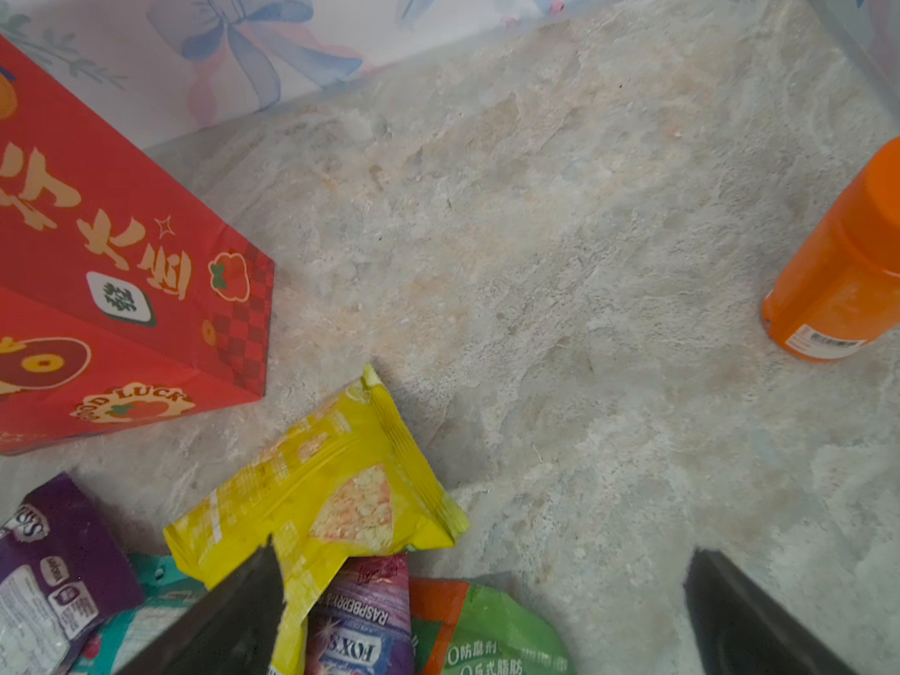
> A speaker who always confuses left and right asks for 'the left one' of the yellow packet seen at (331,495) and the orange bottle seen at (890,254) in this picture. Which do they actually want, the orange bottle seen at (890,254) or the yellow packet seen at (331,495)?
The orange bottle
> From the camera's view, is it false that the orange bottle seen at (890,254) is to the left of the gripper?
Yes
